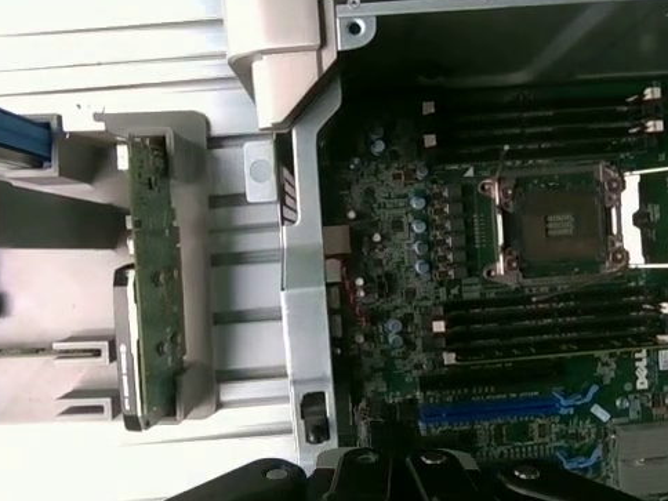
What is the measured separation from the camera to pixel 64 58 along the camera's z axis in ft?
1.237

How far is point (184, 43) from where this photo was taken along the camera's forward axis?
0.373m

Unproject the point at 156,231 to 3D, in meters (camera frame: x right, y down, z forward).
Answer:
(-0.101, -0.011, 0.316)

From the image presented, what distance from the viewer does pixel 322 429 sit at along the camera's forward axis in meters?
0.204

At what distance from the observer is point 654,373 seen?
349 millimetres

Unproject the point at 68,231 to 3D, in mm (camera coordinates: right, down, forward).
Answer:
(-146, -11, 305)

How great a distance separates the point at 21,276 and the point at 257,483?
1.114 ft

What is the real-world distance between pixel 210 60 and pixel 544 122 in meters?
0.227

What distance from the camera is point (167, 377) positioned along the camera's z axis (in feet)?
1.072

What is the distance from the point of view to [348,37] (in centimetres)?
20.4

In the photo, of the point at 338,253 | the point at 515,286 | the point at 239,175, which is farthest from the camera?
the point at 239,175

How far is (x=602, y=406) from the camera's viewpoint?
34.9cm

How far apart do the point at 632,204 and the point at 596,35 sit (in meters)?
0.118

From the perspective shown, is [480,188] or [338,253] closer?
[338,253]

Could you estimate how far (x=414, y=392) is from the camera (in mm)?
353

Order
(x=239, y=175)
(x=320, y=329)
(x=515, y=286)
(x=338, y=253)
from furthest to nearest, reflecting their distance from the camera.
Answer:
1. (x=239, y=175)
2. (x=515, y=286)
3. (x=338, y=253)
4. (x=320, y=329)

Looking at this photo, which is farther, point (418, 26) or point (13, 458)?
point (13, 458)

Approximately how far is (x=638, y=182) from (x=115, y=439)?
0.386 m

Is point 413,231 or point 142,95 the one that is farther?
point 142,95

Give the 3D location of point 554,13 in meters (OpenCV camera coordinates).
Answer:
(0.092, -0.099, 0.222)

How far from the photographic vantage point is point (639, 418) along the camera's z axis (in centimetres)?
34.9

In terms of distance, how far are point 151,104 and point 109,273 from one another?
0.388 ft

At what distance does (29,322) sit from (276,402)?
17.5 cm
